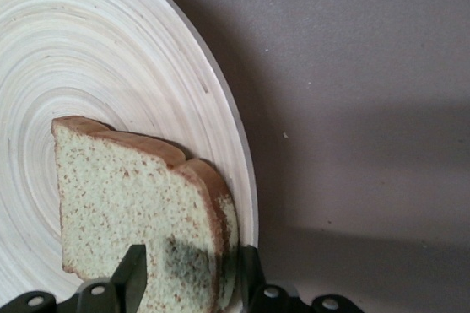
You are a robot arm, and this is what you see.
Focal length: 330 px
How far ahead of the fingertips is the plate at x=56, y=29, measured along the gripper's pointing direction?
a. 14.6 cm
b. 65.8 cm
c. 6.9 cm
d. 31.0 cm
c
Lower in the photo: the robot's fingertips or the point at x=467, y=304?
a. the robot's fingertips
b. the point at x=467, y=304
b
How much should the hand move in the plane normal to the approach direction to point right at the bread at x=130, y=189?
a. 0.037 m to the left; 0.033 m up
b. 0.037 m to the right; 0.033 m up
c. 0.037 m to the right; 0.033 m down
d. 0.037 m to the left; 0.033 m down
a
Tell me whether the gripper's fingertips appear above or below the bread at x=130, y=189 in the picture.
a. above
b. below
b
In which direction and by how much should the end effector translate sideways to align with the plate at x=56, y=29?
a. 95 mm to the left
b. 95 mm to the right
a
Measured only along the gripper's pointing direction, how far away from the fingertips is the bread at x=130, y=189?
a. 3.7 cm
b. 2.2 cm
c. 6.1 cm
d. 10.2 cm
b
